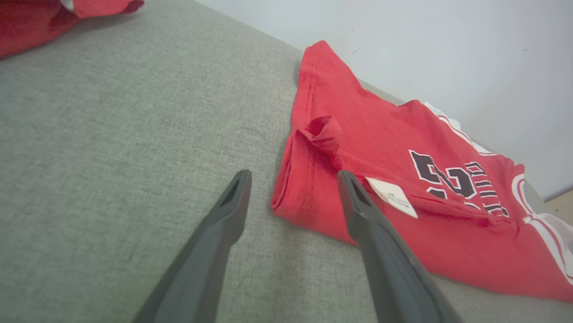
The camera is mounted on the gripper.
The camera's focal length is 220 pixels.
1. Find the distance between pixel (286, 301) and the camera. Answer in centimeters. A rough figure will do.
The depth of pixel (286, 301) is 11 cm.
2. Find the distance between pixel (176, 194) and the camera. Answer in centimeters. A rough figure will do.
The depth of pixel (176, 194) is 11 cm.
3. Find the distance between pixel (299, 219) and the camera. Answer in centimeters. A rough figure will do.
The depth of pixel (299, 219) is 13 cm.
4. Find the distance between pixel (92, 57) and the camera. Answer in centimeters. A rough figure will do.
The depth of pixel (92, 57) is 14 cm.
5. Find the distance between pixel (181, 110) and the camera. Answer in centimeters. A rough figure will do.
The depth of pixel (181, 110) is 14 cm.
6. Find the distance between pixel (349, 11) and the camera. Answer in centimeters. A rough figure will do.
The depth of pixel (349, 11) is 45 cm.
